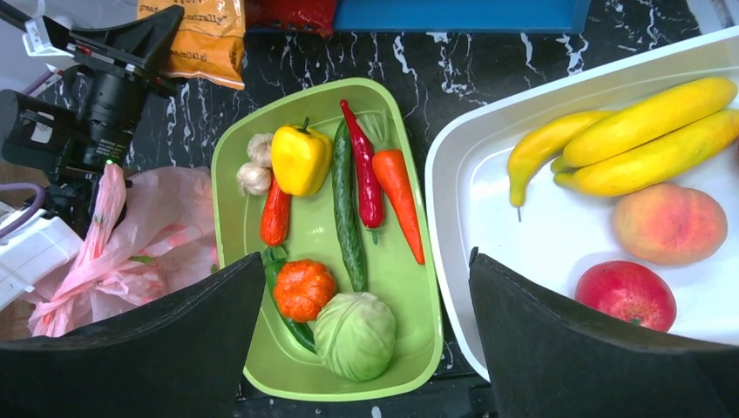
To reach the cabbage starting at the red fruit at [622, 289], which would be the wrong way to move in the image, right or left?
Right.
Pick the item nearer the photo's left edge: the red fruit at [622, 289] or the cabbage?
The cabbage.
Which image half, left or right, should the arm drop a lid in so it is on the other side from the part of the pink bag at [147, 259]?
Right.
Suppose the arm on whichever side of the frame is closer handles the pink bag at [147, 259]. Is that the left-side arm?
Yes.
